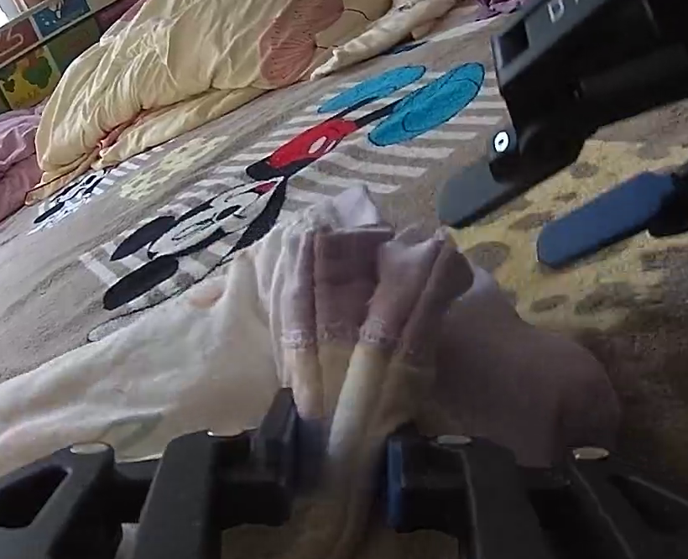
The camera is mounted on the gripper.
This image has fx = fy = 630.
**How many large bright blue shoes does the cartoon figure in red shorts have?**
Two

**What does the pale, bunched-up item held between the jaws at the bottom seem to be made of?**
It seems to be made of soft fabric.

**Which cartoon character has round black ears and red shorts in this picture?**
Mickey Mouse

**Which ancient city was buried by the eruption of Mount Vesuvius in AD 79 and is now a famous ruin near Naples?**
Pompeii

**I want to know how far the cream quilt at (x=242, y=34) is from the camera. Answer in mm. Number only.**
824

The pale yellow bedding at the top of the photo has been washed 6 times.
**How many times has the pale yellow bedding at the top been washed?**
6 times

